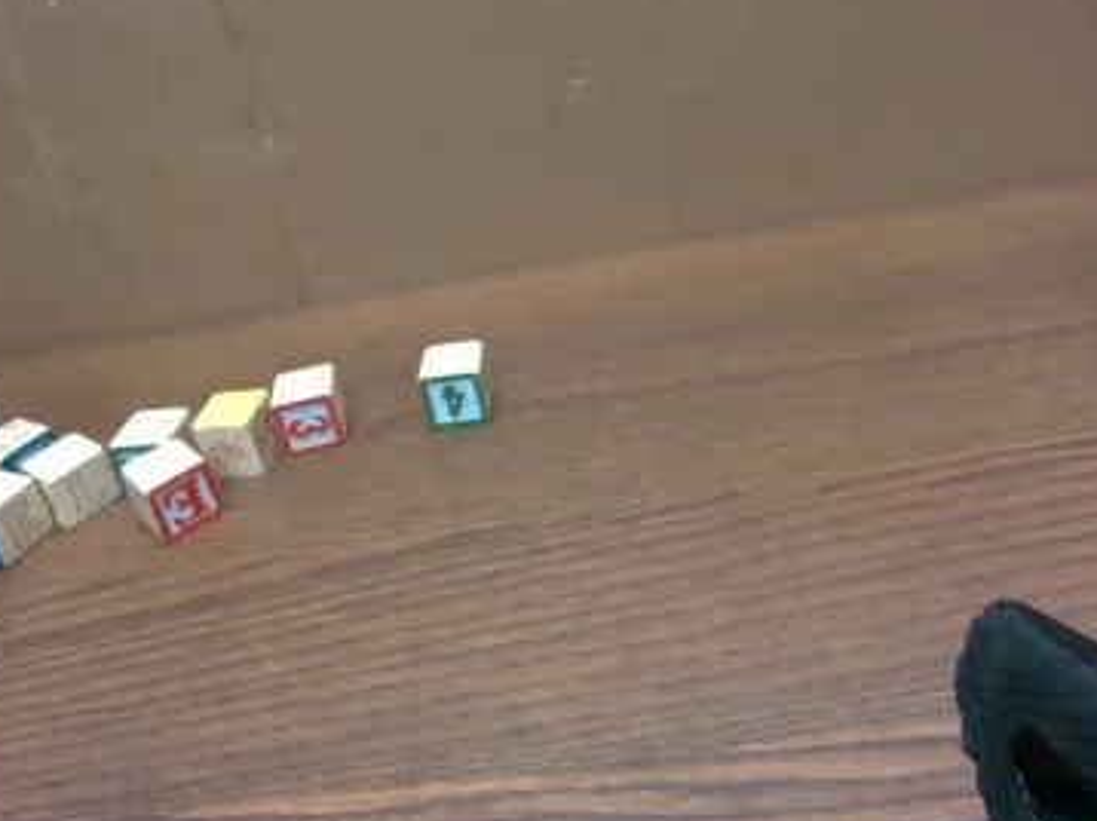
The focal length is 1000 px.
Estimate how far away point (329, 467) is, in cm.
47.5
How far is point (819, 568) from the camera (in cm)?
35.2
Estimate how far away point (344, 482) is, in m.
0.461
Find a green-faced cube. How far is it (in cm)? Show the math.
Pixel: (455, 396)
Edge pixels: (447, 343), (459, 428)
Apparent size = √((459 - 447)² + (428 - 343)²) = 86 px
True size ≈ 4.1 cm
Distance from the camera = focal length × true size / apparent size = 1000 × 4.1 / 86 = 47.7 cm
